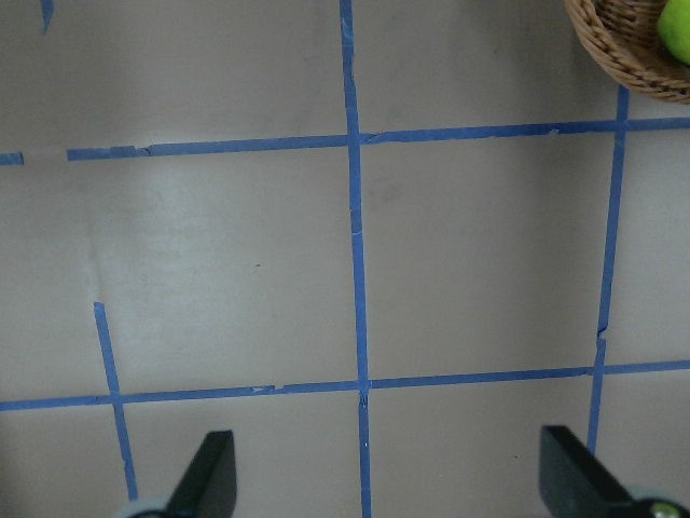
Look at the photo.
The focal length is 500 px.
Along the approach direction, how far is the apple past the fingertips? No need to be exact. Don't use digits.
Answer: Twenty-three centimetres.
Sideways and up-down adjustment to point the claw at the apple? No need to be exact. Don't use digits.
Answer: Right by twenty-three centimetres and up by twenty-one centimetres.
